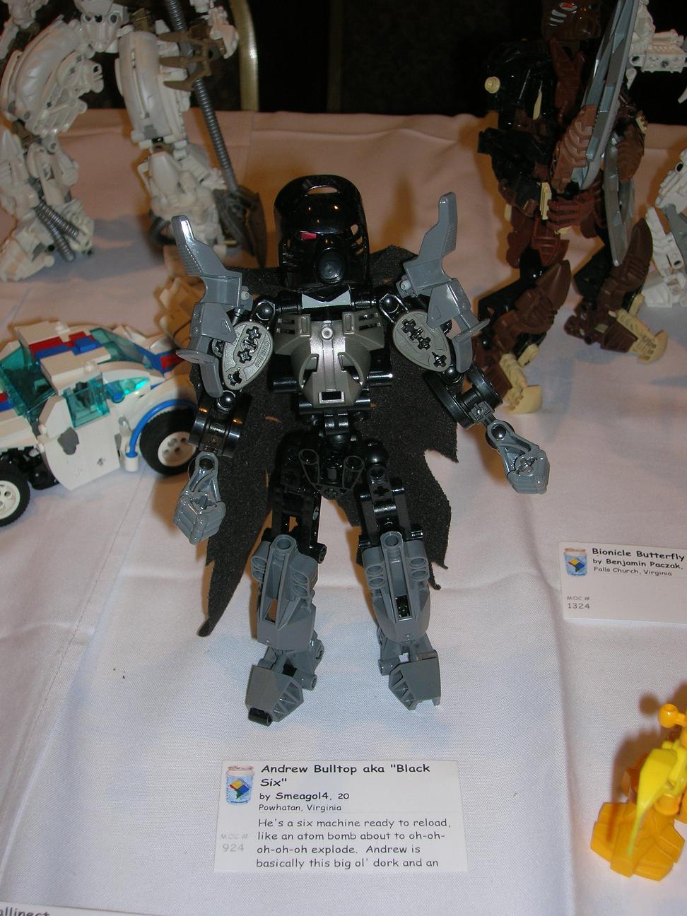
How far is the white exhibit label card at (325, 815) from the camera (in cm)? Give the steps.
Edge pixels: (218, 815), (463, 815)
True size ~ 9.0 cm
Size in pixels = 463 - 218 = 245 px
Focal length ~ 1220 px
Distance = focal length * true size / size in pixels = 1220 * 9.0 / 245 = 44.8 cm
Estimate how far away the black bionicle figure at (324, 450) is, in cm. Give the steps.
Edge pixels: (293, 180), (290, 714)
True size ~ 18.7 cm
Size in pixels = sqrt((293 - 290)**2 + (714 - 180)**2) = 534 px
Distance = focal length * true size / size in pixels = 1220 * 18.7 / 534 = 42.7 cm
